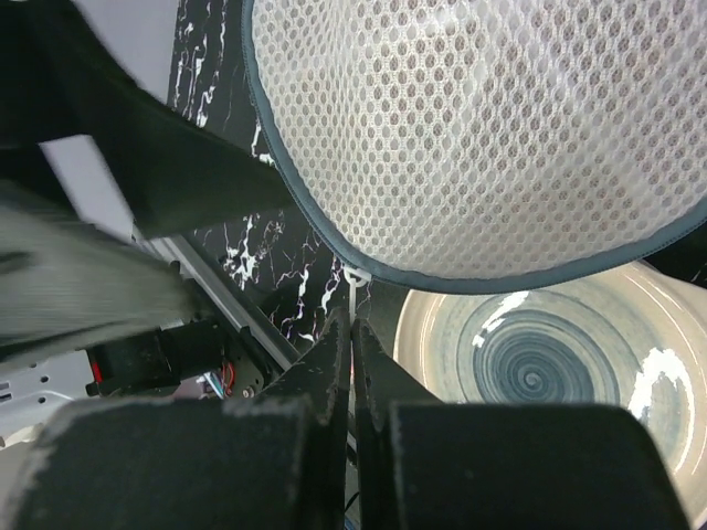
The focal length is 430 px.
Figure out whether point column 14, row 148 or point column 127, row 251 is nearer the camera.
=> point column 127, row 251
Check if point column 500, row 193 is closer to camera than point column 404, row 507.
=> no
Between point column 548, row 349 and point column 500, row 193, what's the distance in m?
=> Roughly 0.16m in a straight line.
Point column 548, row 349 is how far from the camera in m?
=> About 0.25m from the camera.
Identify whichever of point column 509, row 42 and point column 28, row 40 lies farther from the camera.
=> That would be point column 28, row 40.
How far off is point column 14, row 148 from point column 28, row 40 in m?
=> 0.04m
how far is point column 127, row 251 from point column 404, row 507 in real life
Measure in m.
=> About 0.09m apart.
